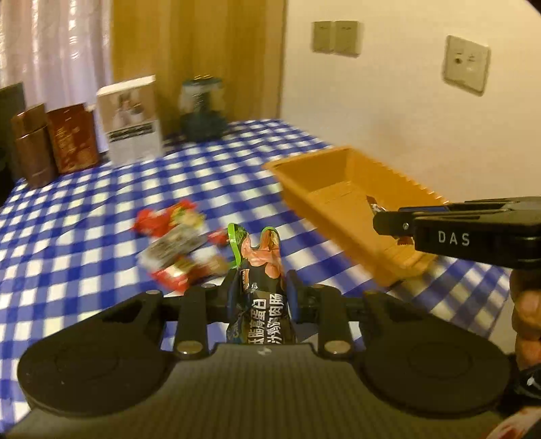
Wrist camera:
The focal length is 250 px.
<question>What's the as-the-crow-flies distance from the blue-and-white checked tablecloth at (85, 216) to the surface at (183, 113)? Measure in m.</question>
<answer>~0.356 m</answer>
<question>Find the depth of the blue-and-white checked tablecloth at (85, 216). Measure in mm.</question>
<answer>367 mm.</answer>
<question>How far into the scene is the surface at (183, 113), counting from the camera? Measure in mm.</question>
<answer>582 mm from the camera.</answer>
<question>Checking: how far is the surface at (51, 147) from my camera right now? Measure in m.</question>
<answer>0.436 m or so.</answer>
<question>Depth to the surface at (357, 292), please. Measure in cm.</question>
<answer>About 27.2 cm.</answer>
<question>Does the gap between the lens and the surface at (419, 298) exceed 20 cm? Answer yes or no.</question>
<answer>yes</answer>
